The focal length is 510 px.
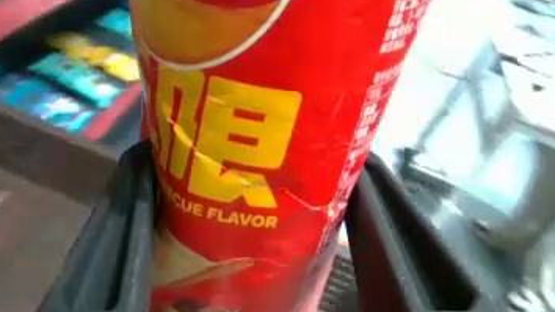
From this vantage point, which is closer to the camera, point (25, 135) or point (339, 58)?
point (339, 58)

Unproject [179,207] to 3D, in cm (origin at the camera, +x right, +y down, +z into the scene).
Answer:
(-1.9, 1.0, 9.7)

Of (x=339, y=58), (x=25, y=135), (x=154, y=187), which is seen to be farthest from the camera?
(x=25, y=135)

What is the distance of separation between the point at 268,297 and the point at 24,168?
56.7 centimetres

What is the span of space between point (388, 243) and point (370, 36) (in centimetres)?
3.7

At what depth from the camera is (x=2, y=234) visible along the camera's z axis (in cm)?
51.7

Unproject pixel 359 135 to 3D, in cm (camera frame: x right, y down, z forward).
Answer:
(1.4, -0.3, 9.2)

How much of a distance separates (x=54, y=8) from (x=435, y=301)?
2.384 feet

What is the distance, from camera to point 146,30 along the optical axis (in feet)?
0.276

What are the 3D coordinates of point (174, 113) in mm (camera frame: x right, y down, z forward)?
(-18, -7, 87)

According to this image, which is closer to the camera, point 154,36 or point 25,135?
point 154,36

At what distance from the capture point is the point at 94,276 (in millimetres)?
82

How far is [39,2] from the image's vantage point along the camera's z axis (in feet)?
2.138

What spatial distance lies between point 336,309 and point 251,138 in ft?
1.704

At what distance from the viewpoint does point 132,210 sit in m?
0.095

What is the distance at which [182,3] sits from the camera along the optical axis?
0.075 metres

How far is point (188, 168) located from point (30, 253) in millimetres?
499

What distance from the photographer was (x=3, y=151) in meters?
0.582

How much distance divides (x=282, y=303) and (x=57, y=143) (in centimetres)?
52.8

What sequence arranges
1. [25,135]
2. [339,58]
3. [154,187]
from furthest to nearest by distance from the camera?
[25,135] → [154,187] → [339,58]

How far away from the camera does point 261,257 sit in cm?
10.0

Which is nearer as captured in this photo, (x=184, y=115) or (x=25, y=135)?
(x=184, y=115)

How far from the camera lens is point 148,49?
0.086 meters
